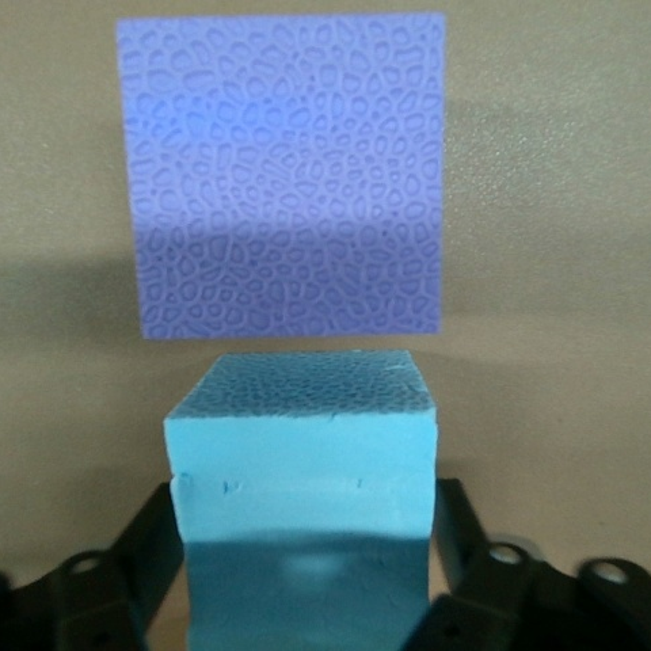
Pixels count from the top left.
1. What's the range from the camera to the light sky-blue matte cube at [301, 463]?
Around 4.6 in.
2. you're the gripper. is the violet-purple matte cube at [280, 178] less than 2 in from your fingertips? (yes/no)
No
